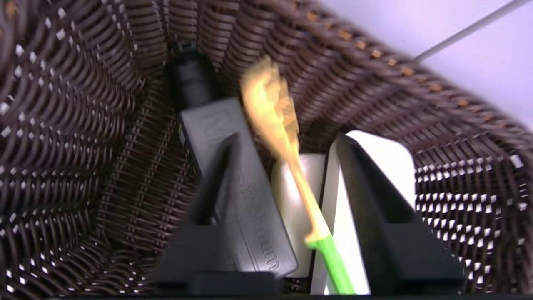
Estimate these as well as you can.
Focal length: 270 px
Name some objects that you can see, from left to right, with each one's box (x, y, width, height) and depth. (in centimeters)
- brown wicker basket: [0, 0, 533, 300], 18.4 cm
- black bottle: [166, 43, 131, 235], 14.5 cm
- white plastic object: [311, 130, 105, 165], 19.1 cm

